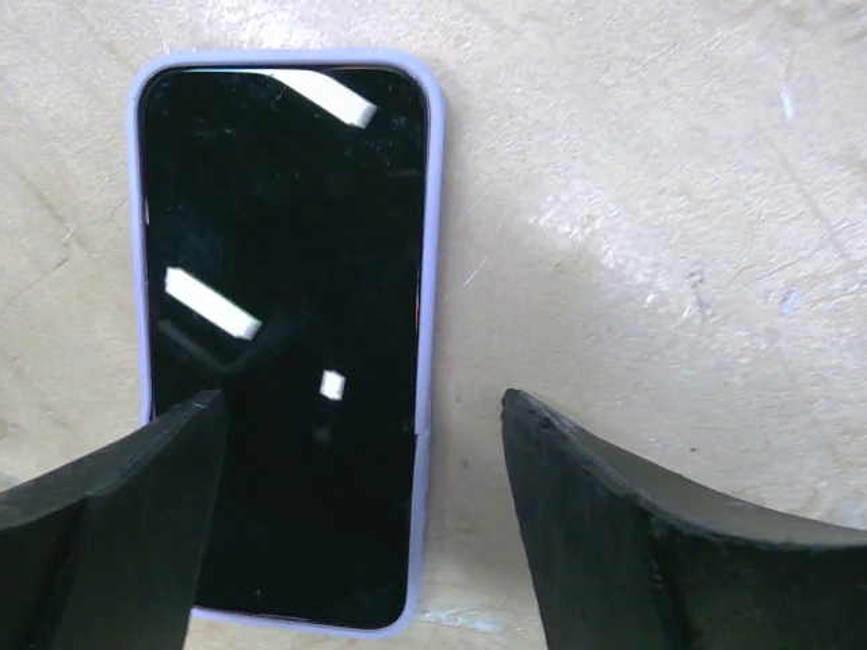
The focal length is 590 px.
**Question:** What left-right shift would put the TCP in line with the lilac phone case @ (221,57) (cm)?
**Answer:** 3.2 left

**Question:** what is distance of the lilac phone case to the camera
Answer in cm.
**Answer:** 13.7

